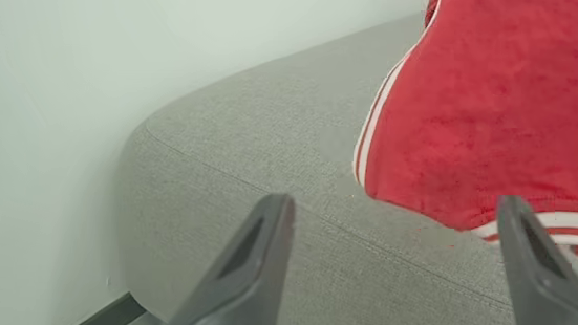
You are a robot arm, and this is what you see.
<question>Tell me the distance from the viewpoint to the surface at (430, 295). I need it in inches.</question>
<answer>15 in</answer>
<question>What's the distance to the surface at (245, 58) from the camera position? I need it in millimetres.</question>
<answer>753 mm</answer>
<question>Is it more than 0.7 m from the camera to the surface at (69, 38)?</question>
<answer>No</answer>
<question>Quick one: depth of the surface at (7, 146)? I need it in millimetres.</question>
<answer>554 mm</answer>
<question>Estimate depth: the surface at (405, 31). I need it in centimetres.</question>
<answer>85 cm</answer>
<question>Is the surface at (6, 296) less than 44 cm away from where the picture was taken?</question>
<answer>No</answer>
